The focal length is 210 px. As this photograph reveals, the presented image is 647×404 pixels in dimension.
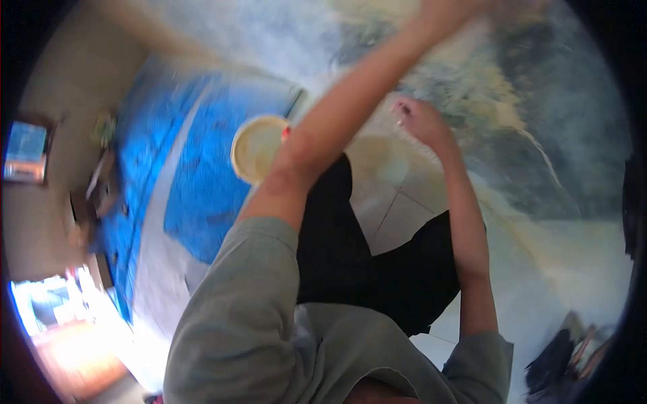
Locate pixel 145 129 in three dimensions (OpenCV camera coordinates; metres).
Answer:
(-0.926, -0.407, 0.746)

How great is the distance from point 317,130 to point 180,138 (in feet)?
2.707

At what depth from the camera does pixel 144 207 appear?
2.437 ft

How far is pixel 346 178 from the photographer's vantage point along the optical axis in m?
0.410

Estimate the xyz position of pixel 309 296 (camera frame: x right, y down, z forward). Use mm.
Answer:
(-24, 183, 397)

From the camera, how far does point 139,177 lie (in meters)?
0.750

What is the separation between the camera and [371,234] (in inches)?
25.14

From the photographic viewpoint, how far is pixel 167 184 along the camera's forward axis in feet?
2.357

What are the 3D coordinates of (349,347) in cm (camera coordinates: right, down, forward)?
(3.2, 15.7, 19.1)

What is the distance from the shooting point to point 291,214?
20.2 centimetres

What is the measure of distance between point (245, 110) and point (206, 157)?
9.16 inches

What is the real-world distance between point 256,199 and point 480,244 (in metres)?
0.336

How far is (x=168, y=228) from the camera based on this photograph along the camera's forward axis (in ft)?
2.342

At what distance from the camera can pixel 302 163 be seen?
21.3 centimetres

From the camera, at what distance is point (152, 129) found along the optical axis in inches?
29.11
